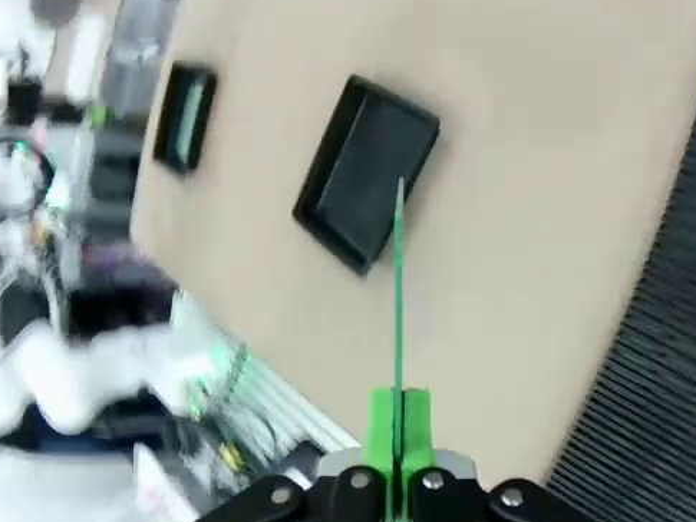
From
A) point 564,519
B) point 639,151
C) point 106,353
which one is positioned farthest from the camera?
point 106,353

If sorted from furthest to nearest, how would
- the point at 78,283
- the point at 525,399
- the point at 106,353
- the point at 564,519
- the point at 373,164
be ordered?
1. the point at 78,283
2. the point at 106,353
3. the point at 373,164
4. the point at 525,399
5. the point at 564,519

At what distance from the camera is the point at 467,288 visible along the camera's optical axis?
50.2 centimetres

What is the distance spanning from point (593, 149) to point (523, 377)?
8.75 inches

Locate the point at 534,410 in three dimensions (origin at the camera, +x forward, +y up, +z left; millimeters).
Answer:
(452, -143, -176)

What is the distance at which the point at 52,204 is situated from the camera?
5.792ft

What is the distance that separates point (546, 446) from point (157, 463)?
112.4 cm

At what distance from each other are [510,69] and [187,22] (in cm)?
68.1

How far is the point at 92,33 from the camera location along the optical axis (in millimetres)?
1655

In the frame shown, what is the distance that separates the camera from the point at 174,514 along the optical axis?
3.894ft

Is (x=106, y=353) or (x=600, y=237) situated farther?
(x=106, y=353)

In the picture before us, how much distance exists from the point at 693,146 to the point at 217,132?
0.679 m

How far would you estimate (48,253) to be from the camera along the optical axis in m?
1.921

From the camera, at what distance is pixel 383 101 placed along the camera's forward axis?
56.7cm

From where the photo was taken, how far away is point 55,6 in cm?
168.7

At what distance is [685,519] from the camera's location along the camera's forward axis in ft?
1.065

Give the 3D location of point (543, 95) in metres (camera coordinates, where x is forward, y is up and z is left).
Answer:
(0.438, 0.156, -0.179)

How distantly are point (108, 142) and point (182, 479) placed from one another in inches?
50.82

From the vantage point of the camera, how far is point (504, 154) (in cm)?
47.0

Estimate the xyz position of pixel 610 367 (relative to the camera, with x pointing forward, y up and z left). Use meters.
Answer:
(0.382, -0.088, -0.217)

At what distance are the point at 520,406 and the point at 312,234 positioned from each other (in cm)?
30.6

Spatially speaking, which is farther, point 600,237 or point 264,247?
point 264,247

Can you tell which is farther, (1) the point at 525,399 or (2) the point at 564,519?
(1) the point at 525,399
